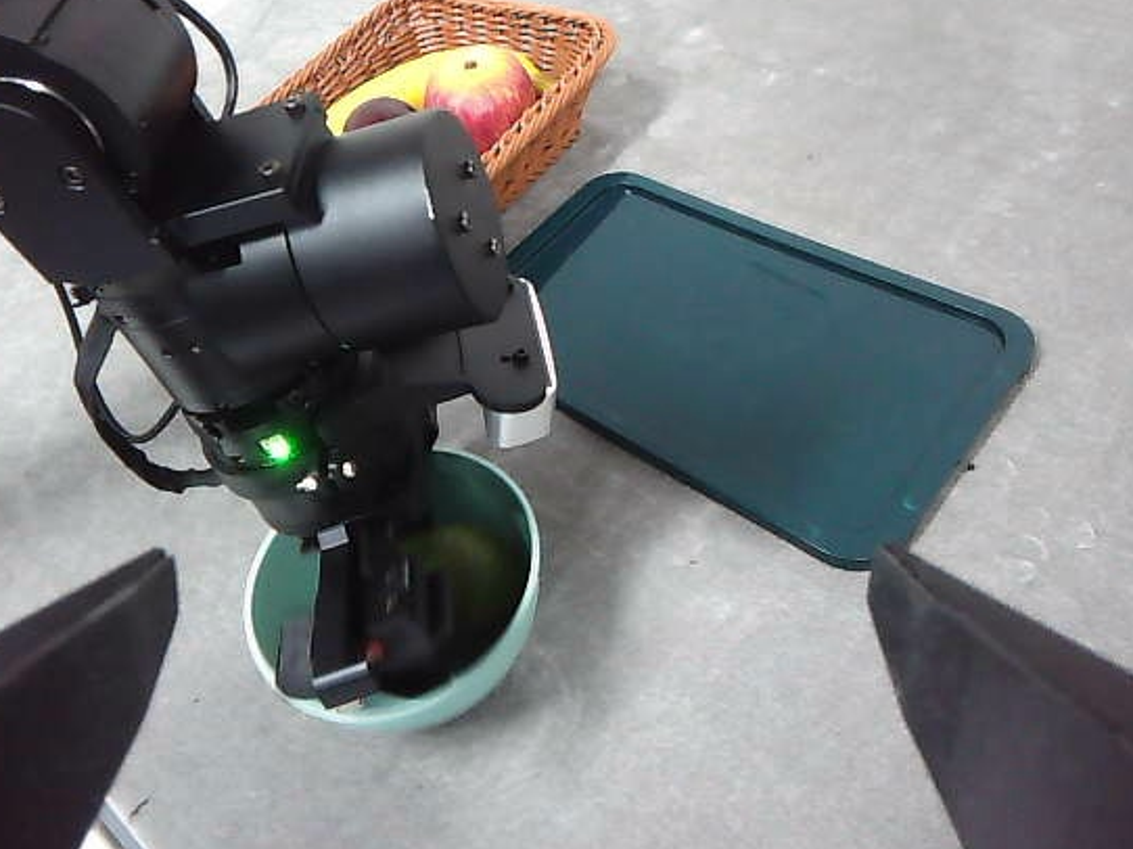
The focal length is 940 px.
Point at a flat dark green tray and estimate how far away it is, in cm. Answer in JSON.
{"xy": [778, 364], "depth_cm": 46.9}
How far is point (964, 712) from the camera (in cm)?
9.9
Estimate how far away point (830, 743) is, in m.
0.35
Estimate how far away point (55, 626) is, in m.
0.10
